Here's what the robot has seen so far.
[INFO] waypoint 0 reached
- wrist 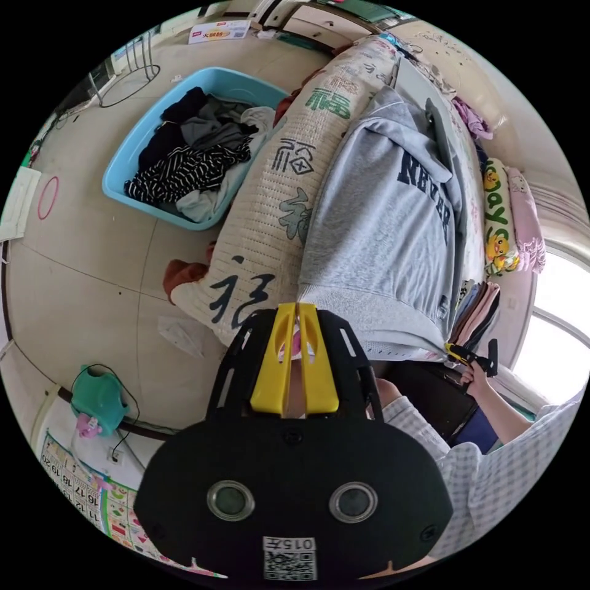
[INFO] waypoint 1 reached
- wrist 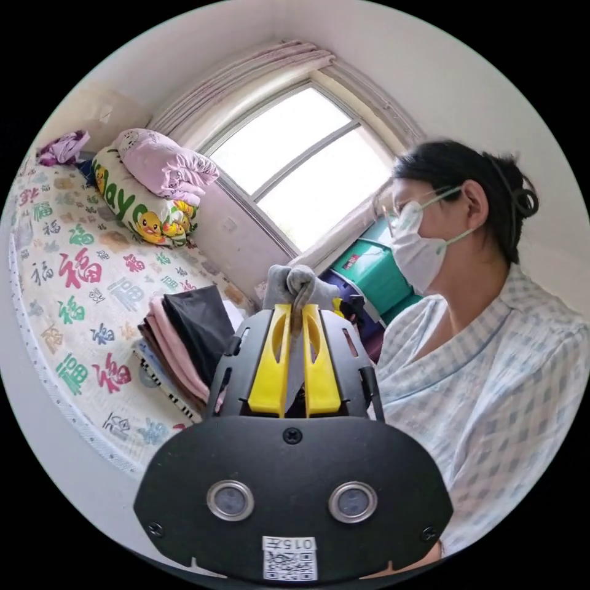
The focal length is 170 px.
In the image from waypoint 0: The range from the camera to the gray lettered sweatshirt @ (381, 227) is 25cm.
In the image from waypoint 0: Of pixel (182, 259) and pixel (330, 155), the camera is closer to pixel (330, 155).
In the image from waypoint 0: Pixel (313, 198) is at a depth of 22cm.
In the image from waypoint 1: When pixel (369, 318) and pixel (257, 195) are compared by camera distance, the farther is pixel (257, 195).
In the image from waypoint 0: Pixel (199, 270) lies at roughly 32cm from the camera.
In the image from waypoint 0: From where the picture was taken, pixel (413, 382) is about 103cm away.
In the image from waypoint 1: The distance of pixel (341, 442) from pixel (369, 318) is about 103cm.
